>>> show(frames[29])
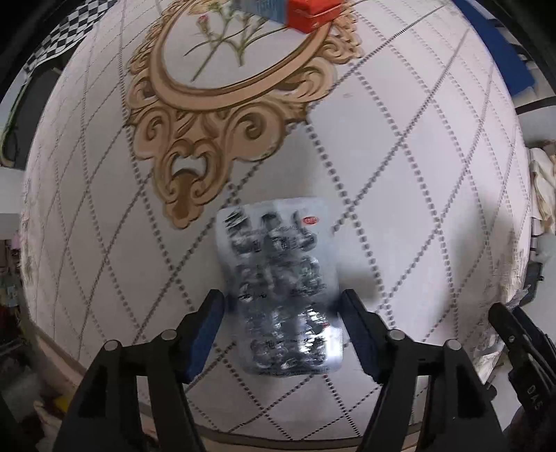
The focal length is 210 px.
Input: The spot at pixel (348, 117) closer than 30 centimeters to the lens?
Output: Yes
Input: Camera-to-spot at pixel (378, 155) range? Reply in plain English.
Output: Roughly 12.8 centimeters from the viewpoint.
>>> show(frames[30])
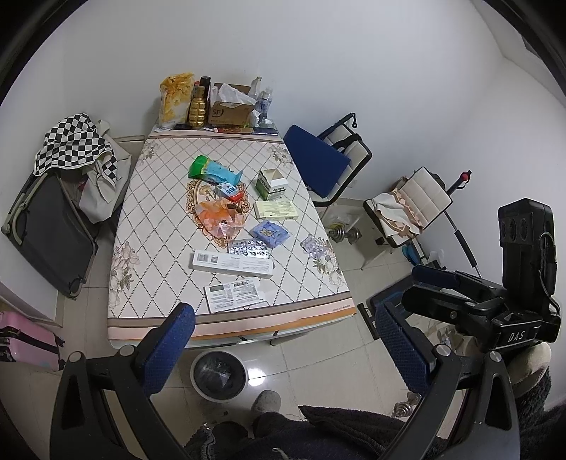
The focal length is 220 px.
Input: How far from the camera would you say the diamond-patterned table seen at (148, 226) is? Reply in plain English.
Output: About 50.6 centimeters from the camera.
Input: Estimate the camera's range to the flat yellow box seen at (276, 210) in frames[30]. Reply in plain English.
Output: The depth is 69.1 centimeters.
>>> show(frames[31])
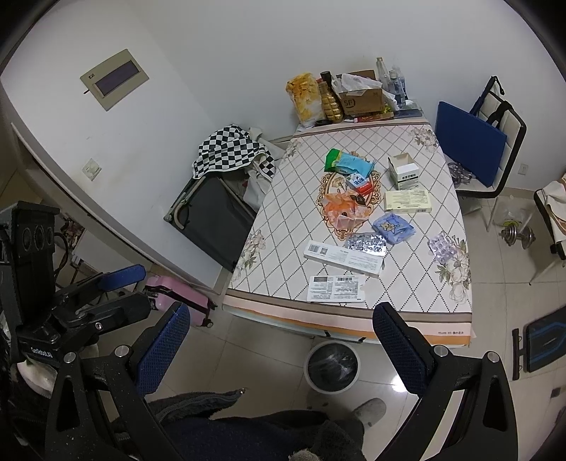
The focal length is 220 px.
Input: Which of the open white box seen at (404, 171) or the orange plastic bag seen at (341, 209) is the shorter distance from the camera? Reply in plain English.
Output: Should be the open white box.
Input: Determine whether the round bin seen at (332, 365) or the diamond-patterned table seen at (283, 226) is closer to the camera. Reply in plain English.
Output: The diamond-patterned table sits closer.
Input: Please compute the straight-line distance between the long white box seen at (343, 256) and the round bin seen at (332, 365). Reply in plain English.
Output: About 61.2 centimeters apart.
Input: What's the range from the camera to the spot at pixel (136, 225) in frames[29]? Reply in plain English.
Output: 14.2 centimeters or so.
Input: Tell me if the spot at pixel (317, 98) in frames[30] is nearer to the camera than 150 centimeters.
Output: Yes
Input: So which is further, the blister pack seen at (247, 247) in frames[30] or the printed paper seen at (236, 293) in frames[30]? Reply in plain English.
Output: The blister pack is deeper.
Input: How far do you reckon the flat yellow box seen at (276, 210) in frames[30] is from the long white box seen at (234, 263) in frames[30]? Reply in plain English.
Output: Straight line: 24.3 centimeters.
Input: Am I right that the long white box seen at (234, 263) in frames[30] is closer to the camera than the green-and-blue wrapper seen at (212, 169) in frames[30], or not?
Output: Yes
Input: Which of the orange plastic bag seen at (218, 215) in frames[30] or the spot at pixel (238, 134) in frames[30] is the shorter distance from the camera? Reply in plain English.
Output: The orange plastic bag seen at (218, 215) in frames[30] is nearer.
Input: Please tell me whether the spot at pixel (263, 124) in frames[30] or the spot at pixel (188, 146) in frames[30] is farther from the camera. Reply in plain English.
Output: It would be the spot at pixel (263, 124) in frames[30].
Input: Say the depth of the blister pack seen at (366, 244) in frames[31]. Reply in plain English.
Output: I'd estimate 56.6 centimeters.
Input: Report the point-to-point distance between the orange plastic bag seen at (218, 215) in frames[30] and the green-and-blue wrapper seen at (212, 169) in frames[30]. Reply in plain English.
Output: My estimate is 17.6 centimeters.
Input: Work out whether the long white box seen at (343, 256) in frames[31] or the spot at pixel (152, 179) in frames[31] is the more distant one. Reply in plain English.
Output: That would be the spot at pixel (152, 179) in frames[31].
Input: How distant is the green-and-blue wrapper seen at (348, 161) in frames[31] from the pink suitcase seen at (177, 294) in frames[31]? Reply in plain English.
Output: It's about 120.3 centimeters.
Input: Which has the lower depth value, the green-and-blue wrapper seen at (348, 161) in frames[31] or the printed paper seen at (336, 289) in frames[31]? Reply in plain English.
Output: It's the printed paper.
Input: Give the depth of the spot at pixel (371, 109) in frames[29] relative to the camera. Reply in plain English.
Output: 12.5 centimeters from the camera.
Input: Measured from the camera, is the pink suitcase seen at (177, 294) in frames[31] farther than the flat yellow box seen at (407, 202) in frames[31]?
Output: Yes
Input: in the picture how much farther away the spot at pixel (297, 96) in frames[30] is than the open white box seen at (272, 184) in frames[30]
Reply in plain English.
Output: 44.5 centimeters.
